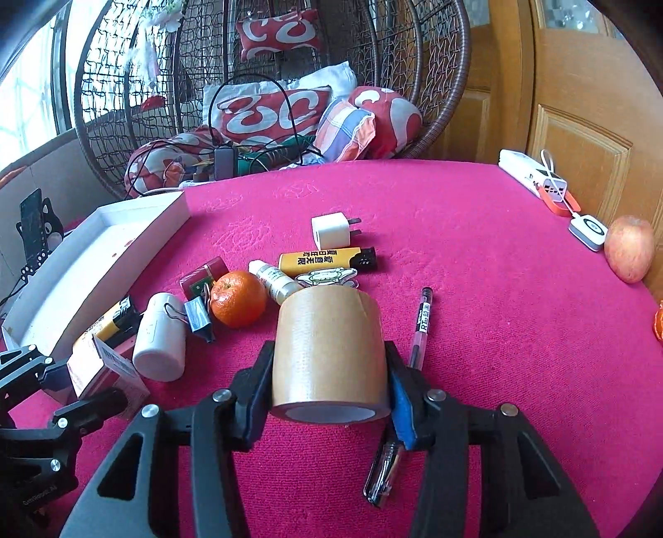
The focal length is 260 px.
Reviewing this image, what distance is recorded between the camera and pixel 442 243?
0.224m

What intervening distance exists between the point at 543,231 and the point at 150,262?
1.558ft

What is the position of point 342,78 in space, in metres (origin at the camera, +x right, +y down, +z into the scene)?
(0.047, -0.686, 0.668)

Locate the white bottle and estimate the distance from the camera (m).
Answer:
(160,337), 0.129 m

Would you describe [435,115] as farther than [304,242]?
Yes

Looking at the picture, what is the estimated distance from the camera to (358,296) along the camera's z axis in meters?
0.101

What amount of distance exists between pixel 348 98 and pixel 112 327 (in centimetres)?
61.1

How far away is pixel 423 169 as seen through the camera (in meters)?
0.370

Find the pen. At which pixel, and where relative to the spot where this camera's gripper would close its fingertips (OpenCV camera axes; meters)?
(419, 331), offset (0.055, -0.004, 0.020)

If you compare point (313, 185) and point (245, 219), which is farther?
point (313, 185)

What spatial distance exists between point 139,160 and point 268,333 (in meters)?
0.548

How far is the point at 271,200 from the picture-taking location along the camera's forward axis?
0.321 m

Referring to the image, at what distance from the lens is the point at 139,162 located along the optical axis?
407 mm

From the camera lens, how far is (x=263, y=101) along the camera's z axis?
671 millimetres

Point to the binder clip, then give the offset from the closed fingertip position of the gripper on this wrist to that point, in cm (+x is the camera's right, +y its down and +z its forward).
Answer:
(199, 317), offset (-9.0, -1.1, 2.8)

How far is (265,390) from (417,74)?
74.6 cm

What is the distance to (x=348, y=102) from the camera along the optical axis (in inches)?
19.49

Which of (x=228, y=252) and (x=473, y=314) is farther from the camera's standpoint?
(x=228, y=252)

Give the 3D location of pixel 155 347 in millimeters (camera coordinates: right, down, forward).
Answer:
(-104, 41, 122)

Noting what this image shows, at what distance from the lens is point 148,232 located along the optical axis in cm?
22.8

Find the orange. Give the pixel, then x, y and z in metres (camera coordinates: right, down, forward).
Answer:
(238,304), at (-0.058, 0.016, 0.157)
